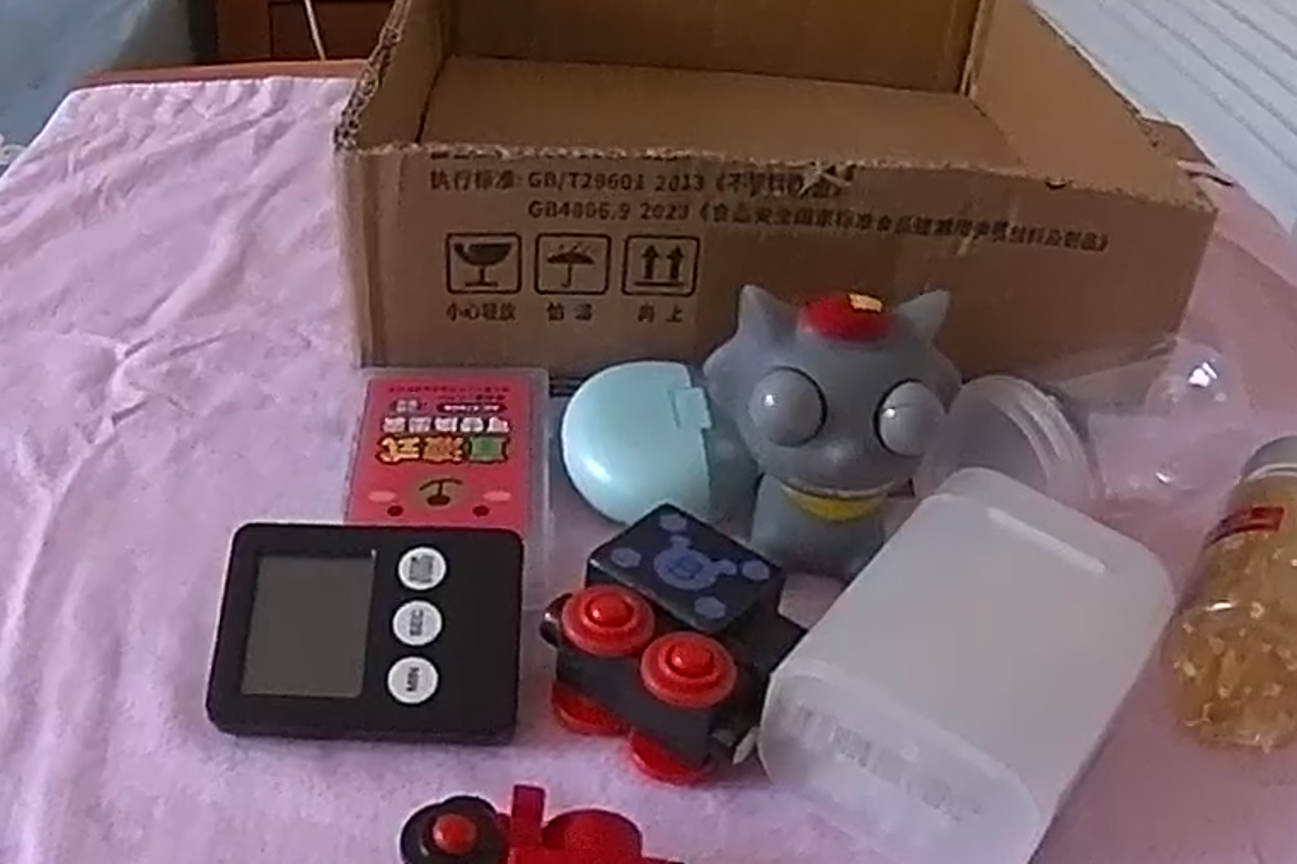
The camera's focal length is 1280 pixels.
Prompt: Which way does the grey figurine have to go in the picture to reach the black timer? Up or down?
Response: down

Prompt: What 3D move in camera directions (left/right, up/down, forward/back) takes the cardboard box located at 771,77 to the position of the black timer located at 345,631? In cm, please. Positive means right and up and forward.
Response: [-12.7, -24.5, -25.7]

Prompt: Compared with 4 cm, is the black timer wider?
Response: yes

